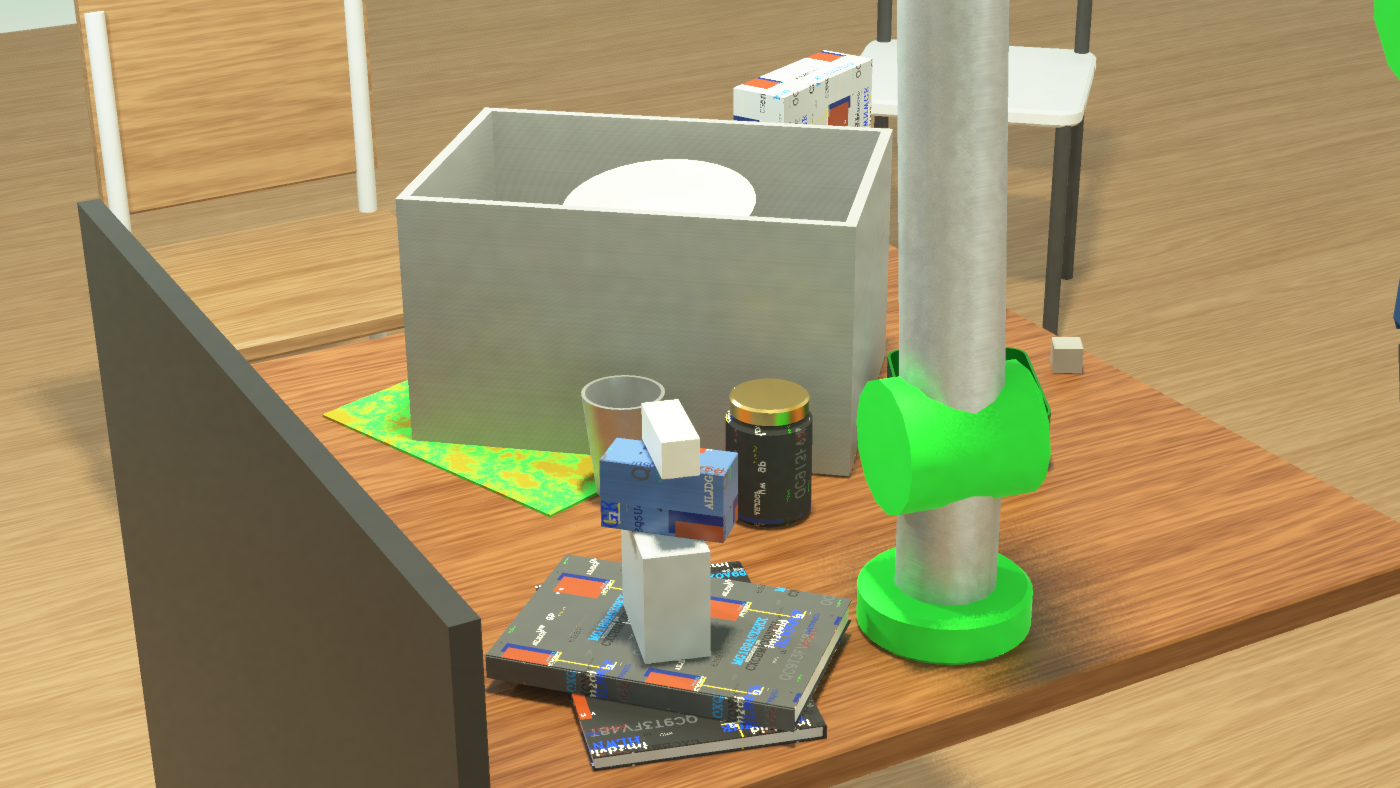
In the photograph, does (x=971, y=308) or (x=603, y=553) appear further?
(x=603, y=553)

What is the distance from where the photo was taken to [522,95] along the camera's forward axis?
17.746 ft

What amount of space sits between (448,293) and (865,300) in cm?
34.9

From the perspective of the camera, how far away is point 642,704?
4.710 ft

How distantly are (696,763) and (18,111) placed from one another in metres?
4.37

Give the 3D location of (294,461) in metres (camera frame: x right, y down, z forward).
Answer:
(-0.270, 0.045, 1.414)

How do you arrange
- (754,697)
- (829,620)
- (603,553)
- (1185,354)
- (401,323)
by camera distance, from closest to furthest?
(754,697) → (829,620) → (603,553) → (401,323) → (1185,354)

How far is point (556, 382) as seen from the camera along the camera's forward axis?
5.848 ft

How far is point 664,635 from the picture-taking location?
1.44 metres

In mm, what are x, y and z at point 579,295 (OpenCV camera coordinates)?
(-99, -81, 1745)

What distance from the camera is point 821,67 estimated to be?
2.10 metres

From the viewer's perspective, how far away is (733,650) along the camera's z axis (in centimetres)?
146.5

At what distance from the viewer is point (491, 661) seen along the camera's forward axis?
1.46 m

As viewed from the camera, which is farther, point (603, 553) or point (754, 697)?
point (603, 553)

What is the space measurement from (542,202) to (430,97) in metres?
3.50

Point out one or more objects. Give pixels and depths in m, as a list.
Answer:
- box (667, 595): 1.430 m
- book (730, 684): 1.426 m

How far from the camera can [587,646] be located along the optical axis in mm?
1471

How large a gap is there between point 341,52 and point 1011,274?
1.62 metres
